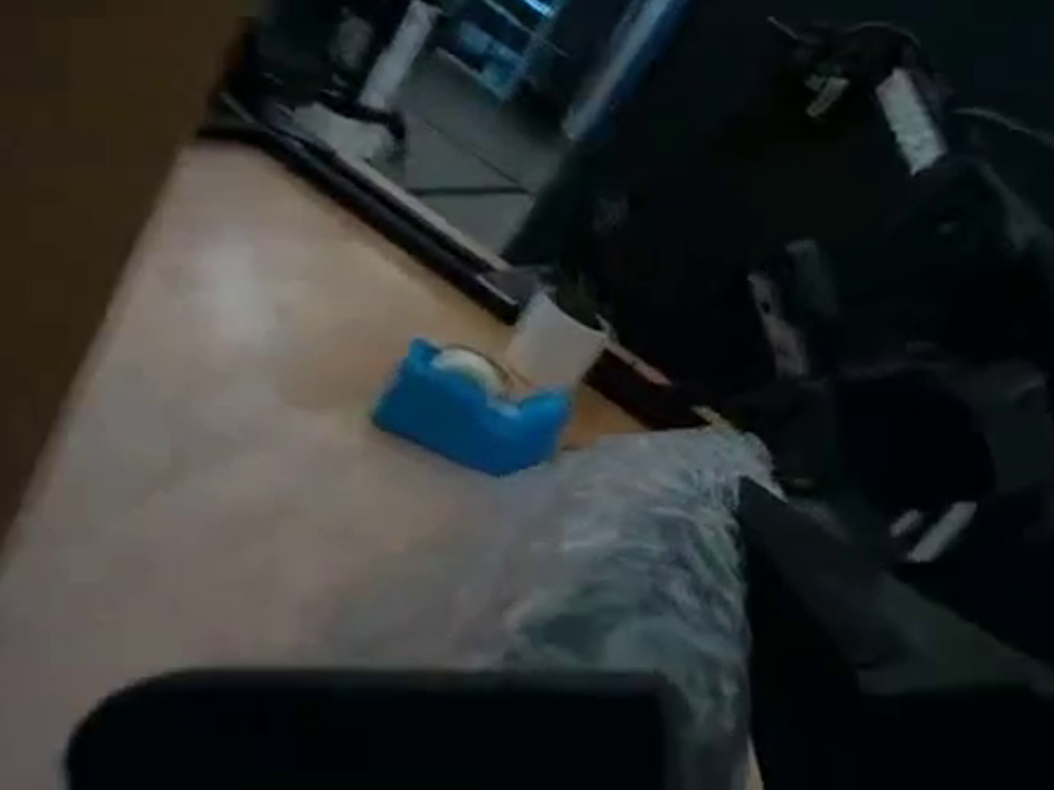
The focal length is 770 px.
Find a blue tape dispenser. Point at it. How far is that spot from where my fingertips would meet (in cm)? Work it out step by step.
Where the fingertips would meet: at (711, 506), depth ~ 11.0 cm
Blue tape dispenser: at (442, 404), depth ~ 49.9 cm
Ahead = object depth - fingertip depth = 49.9 - 11.0 = 38.9 cm
Right of the fingertips ~ -14.0 cm
Down from the fingertips ~ 0.2 cm
Straight-line distance = sqrt(ahead**2 + right**2 + down**2) = sqrt(38.9**2 + (-14.0)**2 + 0.2**2) = 41.3 cm
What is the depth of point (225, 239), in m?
0.60
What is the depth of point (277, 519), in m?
0.38
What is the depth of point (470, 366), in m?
0.52
